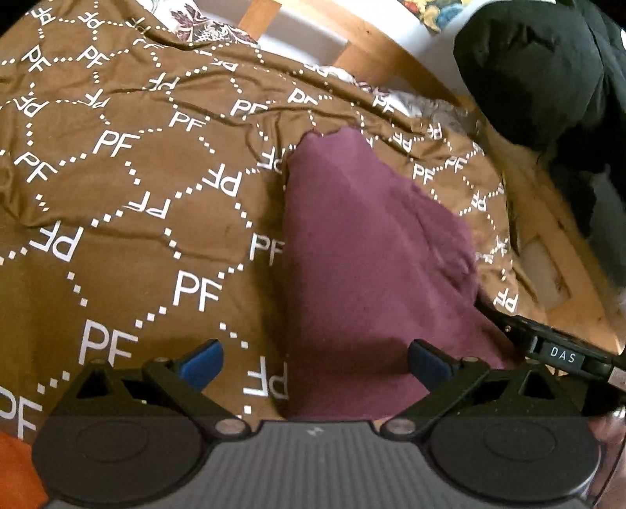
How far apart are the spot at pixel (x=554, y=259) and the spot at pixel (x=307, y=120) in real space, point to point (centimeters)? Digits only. 51.9
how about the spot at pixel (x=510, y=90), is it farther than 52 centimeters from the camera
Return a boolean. false
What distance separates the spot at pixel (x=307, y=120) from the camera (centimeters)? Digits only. 29.8
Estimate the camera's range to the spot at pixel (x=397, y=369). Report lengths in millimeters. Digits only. 143
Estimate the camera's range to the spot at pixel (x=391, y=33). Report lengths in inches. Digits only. 17.1
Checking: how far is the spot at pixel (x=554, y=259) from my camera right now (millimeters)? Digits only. 429
